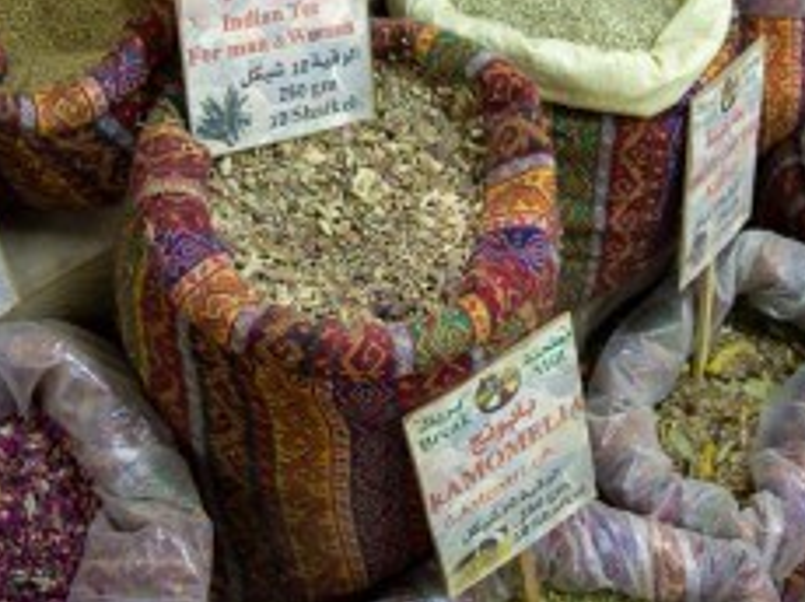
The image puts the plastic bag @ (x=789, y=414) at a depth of 2.0 metres.
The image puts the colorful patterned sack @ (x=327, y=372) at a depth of 1.6 metres.
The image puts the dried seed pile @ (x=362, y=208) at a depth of 1.7 metres.
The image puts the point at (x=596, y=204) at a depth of 2.0 metres.
